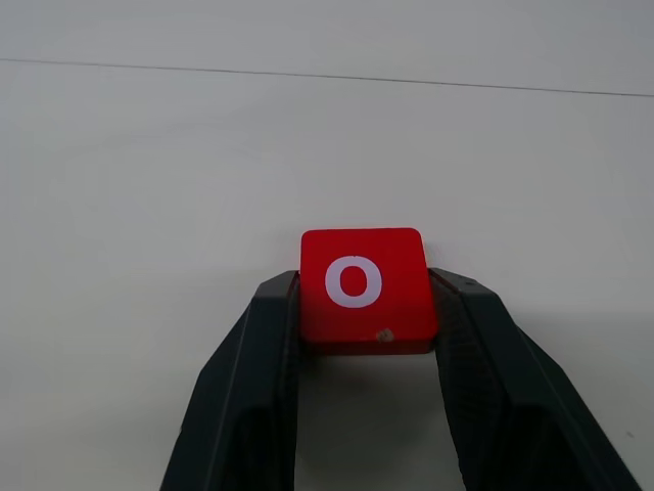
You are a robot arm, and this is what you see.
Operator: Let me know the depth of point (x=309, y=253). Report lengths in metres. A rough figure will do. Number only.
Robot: 0.10
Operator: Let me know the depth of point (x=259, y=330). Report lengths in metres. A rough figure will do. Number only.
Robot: 0.07
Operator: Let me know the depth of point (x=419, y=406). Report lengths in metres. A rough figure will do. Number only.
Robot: 0.10
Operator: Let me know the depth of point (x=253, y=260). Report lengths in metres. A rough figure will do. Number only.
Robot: 0.12
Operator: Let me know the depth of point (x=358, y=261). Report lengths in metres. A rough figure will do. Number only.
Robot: 0.09
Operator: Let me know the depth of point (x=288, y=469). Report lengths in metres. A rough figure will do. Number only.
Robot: 0.07
